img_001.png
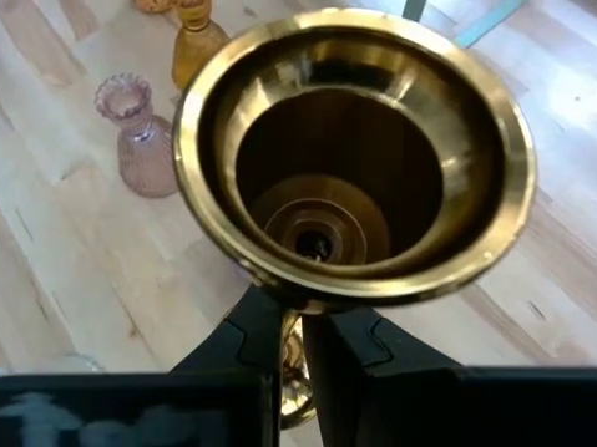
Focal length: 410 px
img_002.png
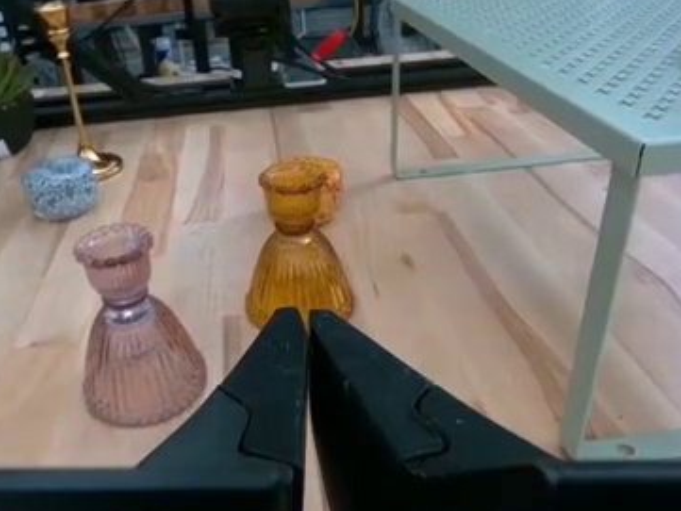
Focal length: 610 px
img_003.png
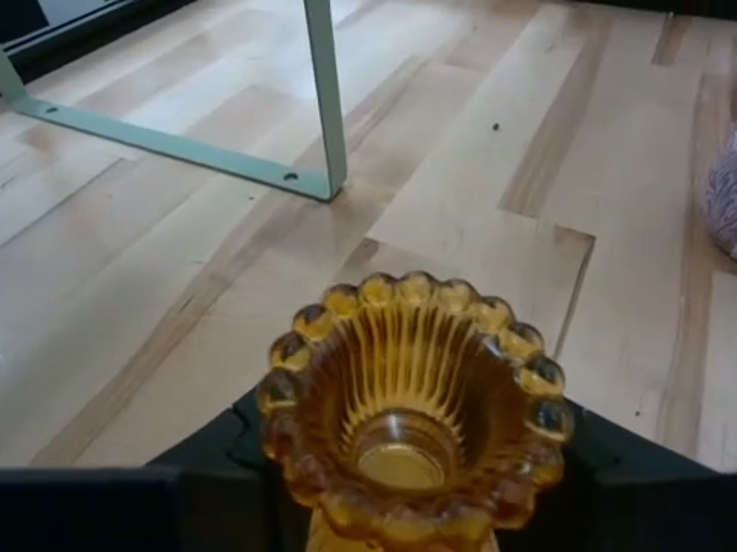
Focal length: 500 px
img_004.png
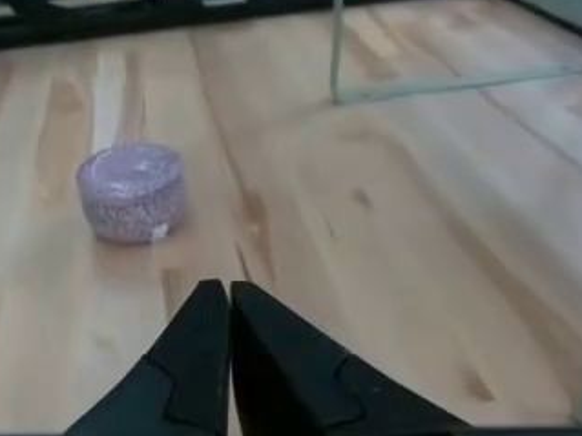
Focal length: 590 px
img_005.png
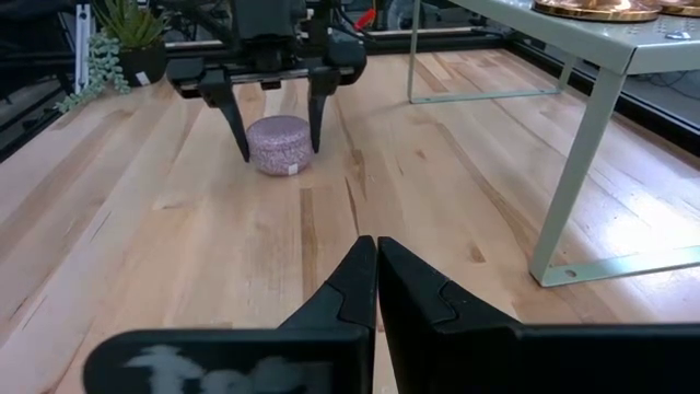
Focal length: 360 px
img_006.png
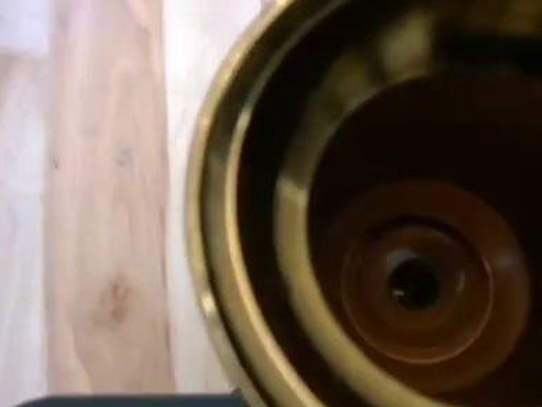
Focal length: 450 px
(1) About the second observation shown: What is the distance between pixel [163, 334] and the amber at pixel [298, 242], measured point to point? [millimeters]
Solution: 102 millimeters.
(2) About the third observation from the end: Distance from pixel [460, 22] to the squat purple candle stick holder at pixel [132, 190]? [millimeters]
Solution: 450 millimeters.
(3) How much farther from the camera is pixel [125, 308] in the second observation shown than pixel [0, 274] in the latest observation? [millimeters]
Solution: 140 millimeters.
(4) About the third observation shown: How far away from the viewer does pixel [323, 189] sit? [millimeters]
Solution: 233 millimeters.
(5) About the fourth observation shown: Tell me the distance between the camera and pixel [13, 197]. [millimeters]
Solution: 379 millimeters.
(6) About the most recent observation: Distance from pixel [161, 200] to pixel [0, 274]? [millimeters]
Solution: 57 millimeters.
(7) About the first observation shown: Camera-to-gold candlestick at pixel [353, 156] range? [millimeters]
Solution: 102 millimeters.
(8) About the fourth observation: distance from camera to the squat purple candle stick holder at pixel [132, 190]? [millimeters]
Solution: 318 millimeters.
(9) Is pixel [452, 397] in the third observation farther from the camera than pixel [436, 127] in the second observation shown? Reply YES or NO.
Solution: NO.
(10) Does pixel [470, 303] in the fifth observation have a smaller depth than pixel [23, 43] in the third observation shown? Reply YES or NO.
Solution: YES.
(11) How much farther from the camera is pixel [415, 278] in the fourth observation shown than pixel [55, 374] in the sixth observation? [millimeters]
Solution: 170 millimeters.
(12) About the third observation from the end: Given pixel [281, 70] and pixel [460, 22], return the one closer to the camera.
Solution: Pixel [281, 70].
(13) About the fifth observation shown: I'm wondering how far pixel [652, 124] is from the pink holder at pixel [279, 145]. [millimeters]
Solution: 419 millimeters.
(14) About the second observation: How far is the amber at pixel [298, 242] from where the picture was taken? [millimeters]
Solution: 372 millimeters.
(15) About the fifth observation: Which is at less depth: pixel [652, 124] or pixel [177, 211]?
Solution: Pixel [177, 211].
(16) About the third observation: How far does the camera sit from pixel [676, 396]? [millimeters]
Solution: 160 millimeters.
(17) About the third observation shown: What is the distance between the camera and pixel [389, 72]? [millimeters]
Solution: 323 millimeters.
